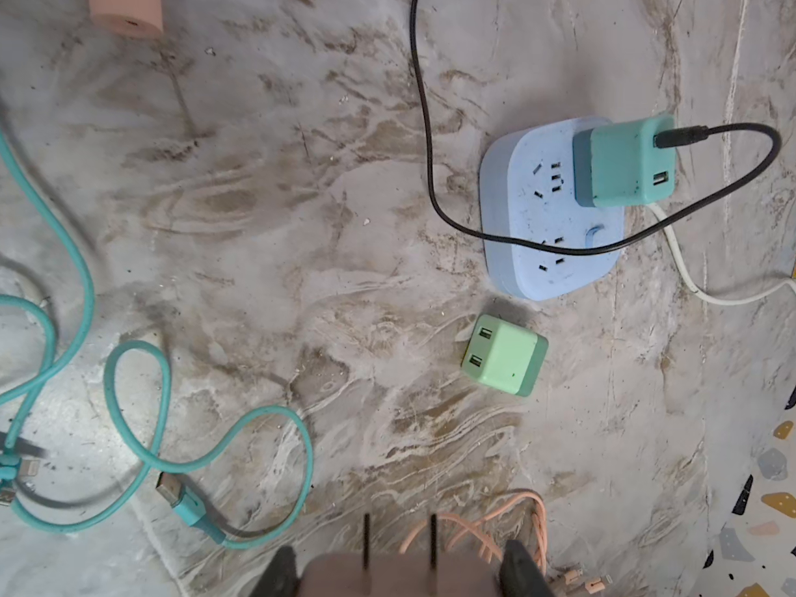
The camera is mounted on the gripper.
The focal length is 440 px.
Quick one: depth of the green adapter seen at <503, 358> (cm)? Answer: 27.7 cm or so.
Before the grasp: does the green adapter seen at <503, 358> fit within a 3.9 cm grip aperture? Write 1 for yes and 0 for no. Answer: 0
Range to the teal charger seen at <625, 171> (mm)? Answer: About 232 mm from the camera.
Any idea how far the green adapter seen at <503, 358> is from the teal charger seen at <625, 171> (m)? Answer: Estimated: 0.119 m.
